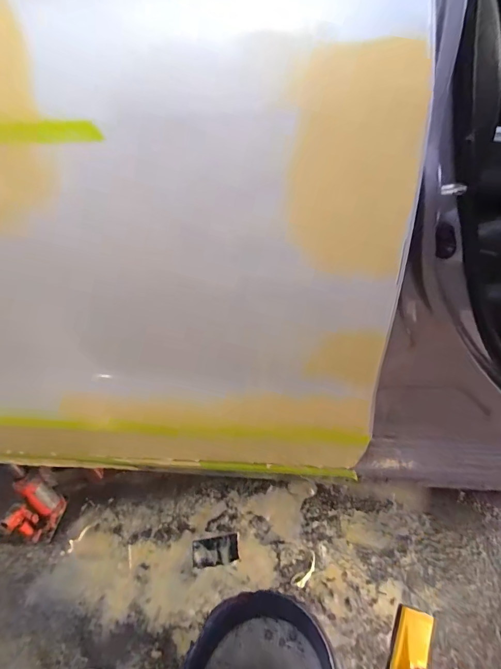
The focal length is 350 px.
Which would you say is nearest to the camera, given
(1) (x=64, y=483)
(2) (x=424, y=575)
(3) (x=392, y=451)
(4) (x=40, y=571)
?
(3) (x=392, y=451)

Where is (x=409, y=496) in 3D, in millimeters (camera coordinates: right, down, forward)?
(432, 441, 946)

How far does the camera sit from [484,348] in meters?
0.554

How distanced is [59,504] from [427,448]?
0.988 m

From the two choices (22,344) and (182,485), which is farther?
(182,485)

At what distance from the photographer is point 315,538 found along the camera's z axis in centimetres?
87.6

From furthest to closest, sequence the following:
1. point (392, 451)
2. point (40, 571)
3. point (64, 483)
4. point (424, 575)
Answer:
point (64, 483), point (40, 571), point (424, 575), point (392, 451)

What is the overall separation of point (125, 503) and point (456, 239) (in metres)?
1.043

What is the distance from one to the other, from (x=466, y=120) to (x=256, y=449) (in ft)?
1.795

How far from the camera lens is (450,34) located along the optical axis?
31.2 centimetres

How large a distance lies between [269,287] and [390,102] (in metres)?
0.317

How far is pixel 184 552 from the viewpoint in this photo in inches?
34.77

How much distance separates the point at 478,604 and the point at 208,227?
3.095 ft

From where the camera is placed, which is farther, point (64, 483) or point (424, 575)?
point (64, 483)

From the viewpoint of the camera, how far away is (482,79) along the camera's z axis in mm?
486

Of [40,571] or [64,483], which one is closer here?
[40,571]

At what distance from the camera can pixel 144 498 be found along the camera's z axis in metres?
1.013

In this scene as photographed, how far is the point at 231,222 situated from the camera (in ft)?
1.796

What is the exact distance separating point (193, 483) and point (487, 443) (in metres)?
0.759

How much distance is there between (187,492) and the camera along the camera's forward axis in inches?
39.87

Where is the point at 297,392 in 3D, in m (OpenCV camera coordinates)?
(0.082, 0.100, 0.603)

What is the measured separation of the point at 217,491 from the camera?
39.91 inches

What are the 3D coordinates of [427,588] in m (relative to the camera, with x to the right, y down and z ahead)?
(0.390, 0.560, 0.767)
